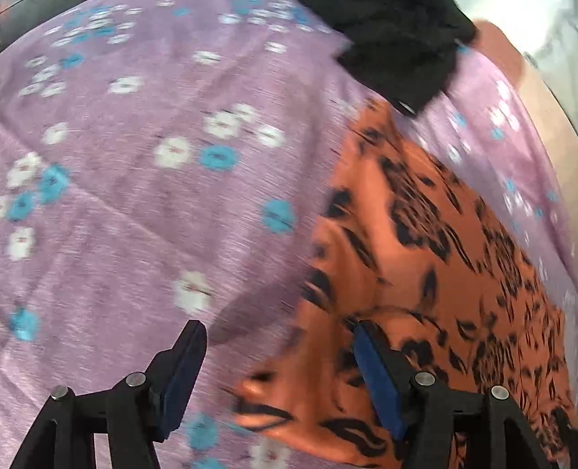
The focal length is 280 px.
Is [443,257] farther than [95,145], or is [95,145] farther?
[443,257]

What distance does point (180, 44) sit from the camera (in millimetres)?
215

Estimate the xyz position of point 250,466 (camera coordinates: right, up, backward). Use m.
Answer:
(-0.019, -0.121, -0.107)

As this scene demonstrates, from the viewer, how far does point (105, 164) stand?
144 millimetres

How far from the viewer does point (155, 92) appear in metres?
0.18

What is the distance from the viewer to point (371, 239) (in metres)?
0.17

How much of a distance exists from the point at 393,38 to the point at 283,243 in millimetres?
315

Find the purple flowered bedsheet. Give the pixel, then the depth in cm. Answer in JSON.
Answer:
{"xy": [121, 214], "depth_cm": 13.7}

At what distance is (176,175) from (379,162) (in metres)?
0.15

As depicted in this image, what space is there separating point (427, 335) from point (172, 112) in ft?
0.78

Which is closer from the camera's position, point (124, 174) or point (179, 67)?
point (124, 174)

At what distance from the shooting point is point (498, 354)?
19.1cm

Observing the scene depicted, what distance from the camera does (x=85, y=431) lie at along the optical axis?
0.160 feet

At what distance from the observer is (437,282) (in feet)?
0.59

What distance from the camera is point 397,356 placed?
8.5 cm

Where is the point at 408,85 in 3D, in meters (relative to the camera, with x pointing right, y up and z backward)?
(0.152, 0.192, -0.293)

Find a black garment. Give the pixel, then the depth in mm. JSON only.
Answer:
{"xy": [392, 38], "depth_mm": 273}

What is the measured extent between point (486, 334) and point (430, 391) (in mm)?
190

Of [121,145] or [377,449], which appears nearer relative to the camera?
[377,449]
